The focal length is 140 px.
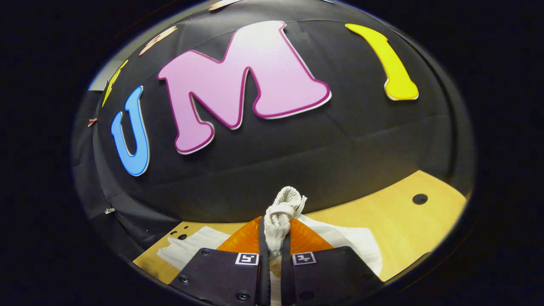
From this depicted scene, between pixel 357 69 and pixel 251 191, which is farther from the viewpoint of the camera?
pixel 251 191

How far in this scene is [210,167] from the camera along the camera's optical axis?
1.252 feet

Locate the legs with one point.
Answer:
[191, 250]

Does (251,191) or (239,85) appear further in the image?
(251,191)

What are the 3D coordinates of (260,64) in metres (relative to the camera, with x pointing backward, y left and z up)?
(-0.248, 0.029, 0.242)

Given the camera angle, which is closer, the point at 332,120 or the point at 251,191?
the point at 332,120

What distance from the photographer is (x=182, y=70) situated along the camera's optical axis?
248mm

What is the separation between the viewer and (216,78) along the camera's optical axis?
264mm

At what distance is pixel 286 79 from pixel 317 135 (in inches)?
6.80

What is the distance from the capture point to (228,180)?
0.398 m

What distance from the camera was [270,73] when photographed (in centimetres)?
25.7

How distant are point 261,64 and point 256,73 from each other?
0.097 feet

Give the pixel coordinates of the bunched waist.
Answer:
[282,208]

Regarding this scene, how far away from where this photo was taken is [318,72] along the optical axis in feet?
0.826

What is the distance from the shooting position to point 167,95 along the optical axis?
0.915 feet

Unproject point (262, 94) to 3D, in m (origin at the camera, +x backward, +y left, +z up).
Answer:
(-0.278, 0.024, 0.160)

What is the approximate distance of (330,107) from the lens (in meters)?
0.289

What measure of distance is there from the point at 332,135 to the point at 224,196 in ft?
1.313

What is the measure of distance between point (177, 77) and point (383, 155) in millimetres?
697
